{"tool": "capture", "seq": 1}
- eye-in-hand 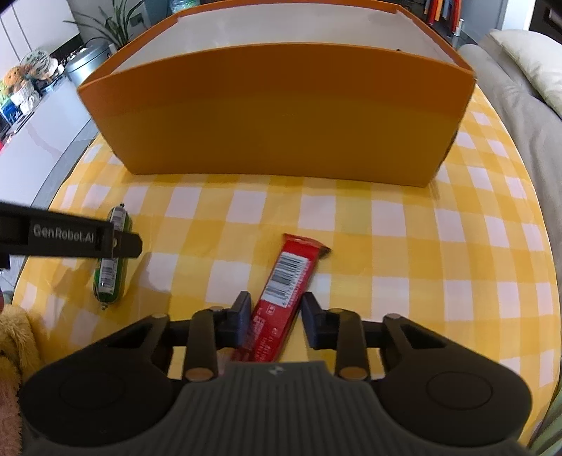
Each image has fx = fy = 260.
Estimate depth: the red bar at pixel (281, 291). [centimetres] 14.0 centimetres
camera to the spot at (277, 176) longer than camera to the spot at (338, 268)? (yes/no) yes
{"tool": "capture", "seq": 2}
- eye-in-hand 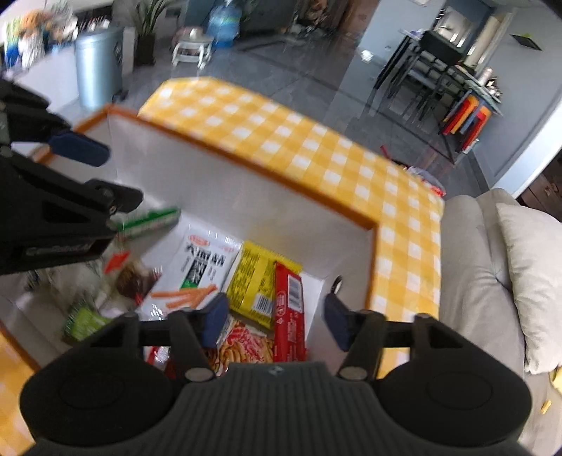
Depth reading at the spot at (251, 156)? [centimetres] 38.4 centimetres
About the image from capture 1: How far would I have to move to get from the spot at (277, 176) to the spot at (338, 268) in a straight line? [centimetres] 9.2 centimetres
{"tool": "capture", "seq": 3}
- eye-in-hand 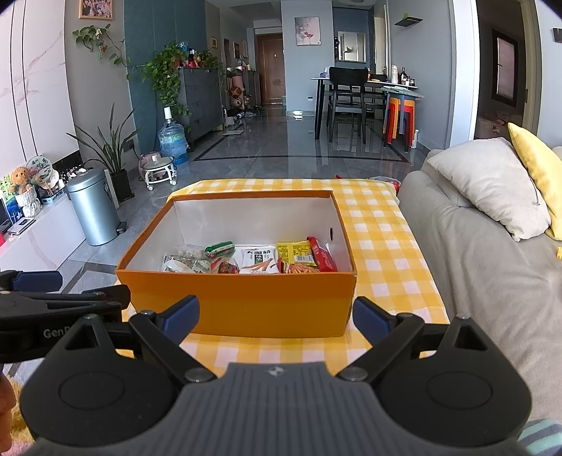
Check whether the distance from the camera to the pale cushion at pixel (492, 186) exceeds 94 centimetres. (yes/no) no
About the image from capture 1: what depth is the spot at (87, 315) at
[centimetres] 16.9 centimetres
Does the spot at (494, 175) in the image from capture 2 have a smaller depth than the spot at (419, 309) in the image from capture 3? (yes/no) no
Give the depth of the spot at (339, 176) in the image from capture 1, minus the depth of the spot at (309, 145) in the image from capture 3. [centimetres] -245.6 centimetres
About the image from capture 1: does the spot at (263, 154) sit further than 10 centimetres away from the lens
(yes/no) yes
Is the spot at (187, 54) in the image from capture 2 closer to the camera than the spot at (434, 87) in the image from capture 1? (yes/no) no
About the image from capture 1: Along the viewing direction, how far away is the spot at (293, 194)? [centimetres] 20.5 centimetres
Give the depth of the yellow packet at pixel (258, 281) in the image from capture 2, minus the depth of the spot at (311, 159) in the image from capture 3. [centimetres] -200.6 centimetres
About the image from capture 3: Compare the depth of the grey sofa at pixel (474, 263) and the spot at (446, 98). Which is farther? the spot at (446, 98)
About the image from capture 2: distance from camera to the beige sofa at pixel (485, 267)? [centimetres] 46.3 centimetres
